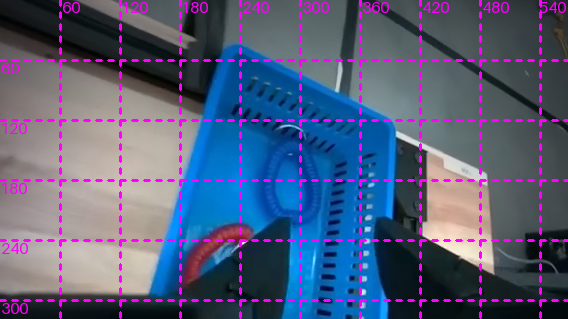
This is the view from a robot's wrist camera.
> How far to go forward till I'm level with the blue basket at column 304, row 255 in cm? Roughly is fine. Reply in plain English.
Along where the gripper points, the separation between its tips and the blue basket at column 304, row 255 is 9 centimetres.
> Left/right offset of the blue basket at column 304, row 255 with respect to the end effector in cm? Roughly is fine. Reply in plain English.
With respect to the gripper tips, the lateral displacement of the blue basket at column 304, row 255 is 1 centimetre to the left.
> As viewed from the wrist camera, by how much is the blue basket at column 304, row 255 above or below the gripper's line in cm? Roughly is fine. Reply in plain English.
In the gripper frame, the vertical correction needed to align with the blue basket at column 304, row 255 is 7 centimetres down.
